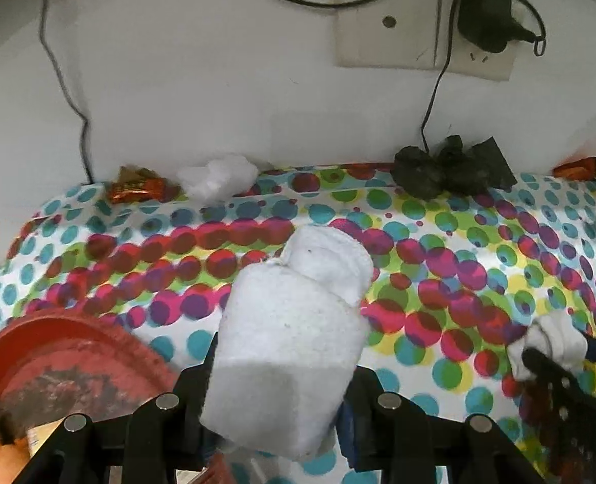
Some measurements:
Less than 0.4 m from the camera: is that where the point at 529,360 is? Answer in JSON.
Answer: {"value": true}
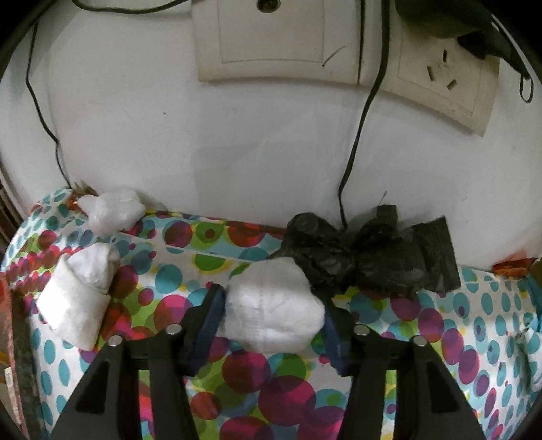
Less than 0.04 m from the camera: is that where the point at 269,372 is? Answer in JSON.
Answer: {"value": false}
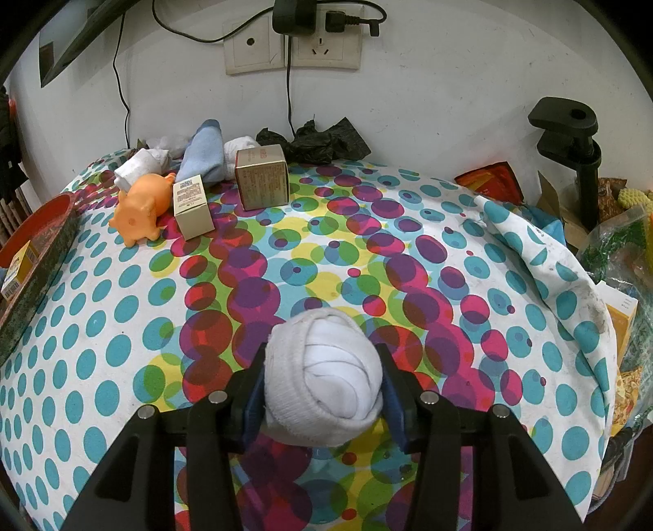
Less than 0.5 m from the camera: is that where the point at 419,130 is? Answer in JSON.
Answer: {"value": true}
